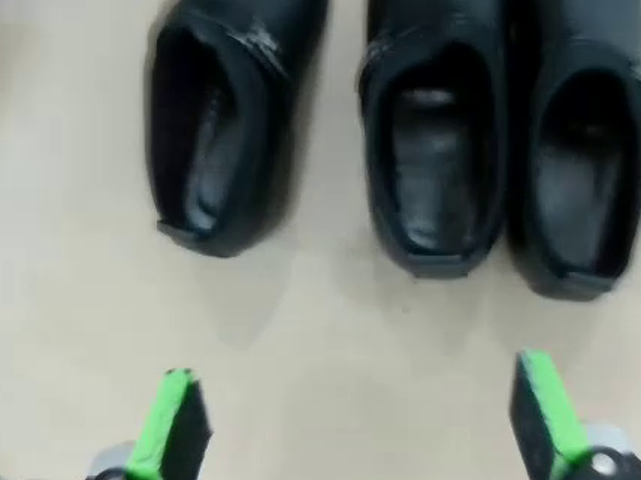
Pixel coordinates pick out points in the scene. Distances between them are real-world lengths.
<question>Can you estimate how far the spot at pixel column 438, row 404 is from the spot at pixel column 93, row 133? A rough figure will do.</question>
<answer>It comes to 32 centimeters.</answer>
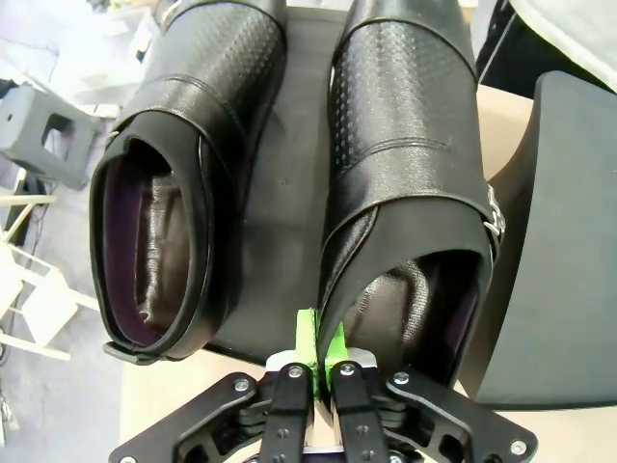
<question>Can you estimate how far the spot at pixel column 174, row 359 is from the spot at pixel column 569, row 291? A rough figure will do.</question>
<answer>It comes to 26 centimeters.</answer>
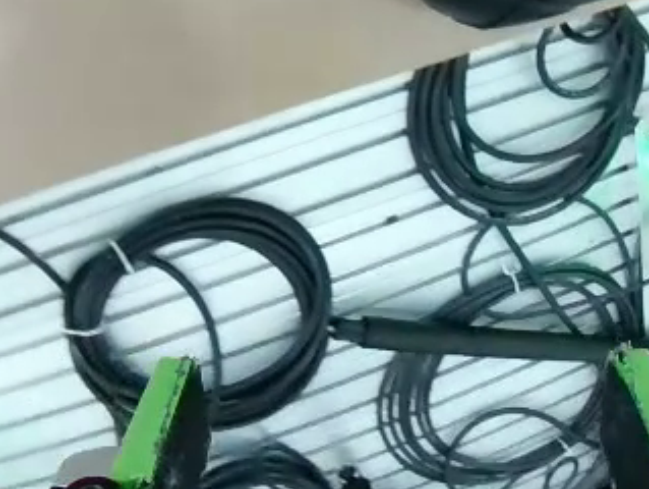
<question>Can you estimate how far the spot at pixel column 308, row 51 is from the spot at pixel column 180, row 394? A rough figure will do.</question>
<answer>It comes to 19 centimeters.</answer>
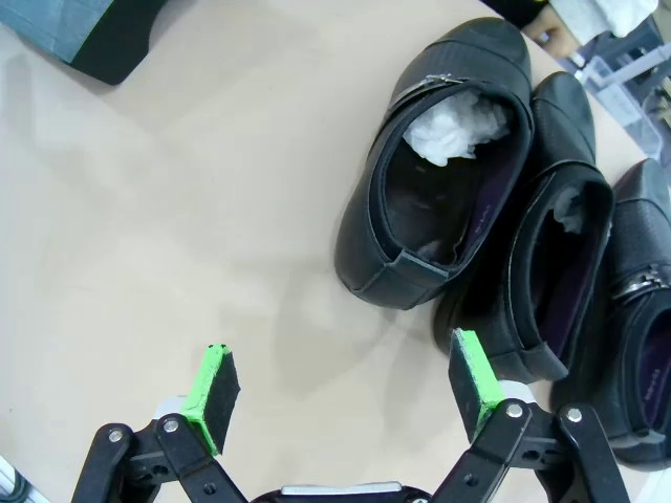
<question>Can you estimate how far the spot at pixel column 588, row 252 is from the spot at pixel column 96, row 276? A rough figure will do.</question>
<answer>It comes to 32 centimeters.</answer>
